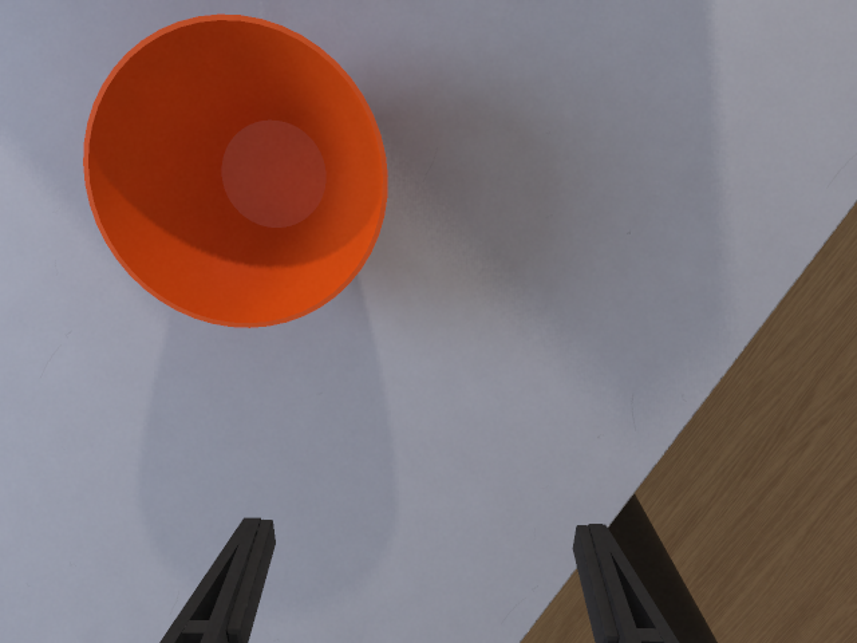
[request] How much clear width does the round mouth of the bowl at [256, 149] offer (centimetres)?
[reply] ~13.9 centimeters.
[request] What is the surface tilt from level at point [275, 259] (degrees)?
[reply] ~55°.
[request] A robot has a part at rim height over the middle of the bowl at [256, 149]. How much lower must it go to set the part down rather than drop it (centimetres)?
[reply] ~7.1 centimeters.
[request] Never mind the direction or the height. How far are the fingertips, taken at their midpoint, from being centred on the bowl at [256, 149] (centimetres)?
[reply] ~11.1 centimeters.
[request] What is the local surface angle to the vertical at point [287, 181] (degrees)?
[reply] ~90°.
